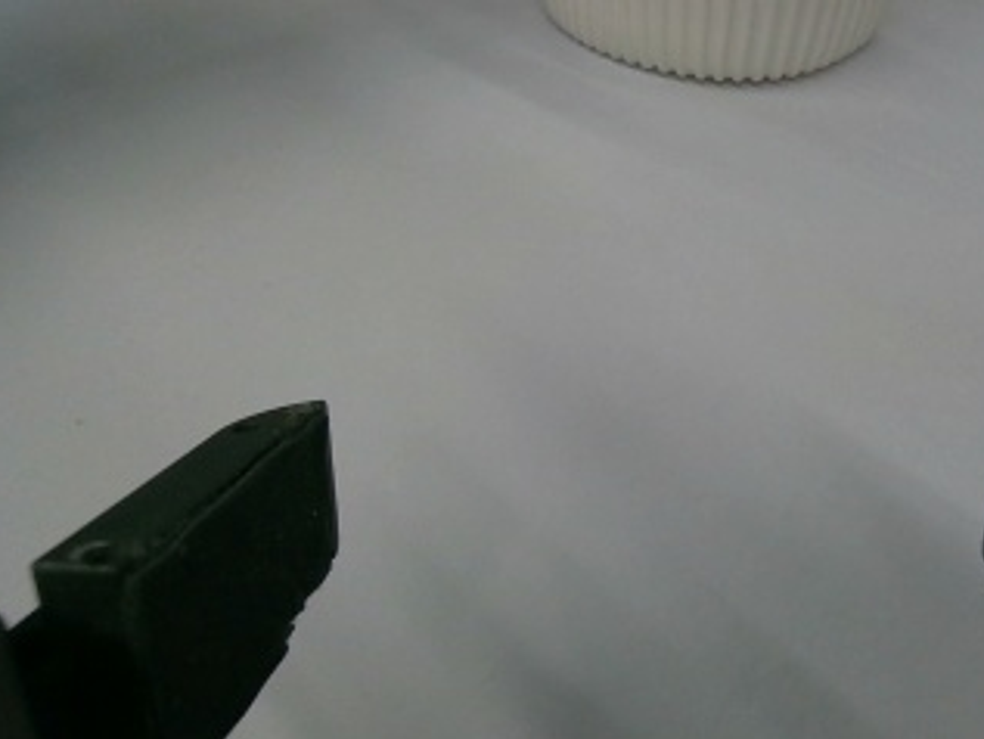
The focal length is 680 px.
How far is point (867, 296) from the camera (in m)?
0.181
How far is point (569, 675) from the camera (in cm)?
12.4
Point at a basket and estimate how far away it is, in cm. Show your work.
Pixel: (712, 41)
Edges: (578, 41), (867, 41)
Apparent span = 867 - 578 = 289 px
Physical span: about 11.1 cm
Distance = focal length * physical span / apparent span = 680 * 11.1 / 289 = 26.1 cm
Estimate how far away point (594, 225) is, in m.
0.205
